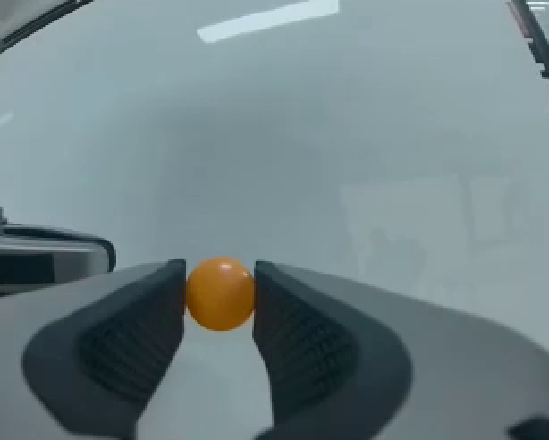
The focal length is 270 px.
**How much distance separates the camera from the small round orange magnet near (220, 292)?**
4.5 inches

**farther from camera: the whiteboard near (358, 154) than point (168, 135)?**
No

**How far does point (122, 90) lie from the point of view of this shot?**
12.8 inches

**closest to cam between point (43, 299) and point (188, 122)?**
Point (43, 299)

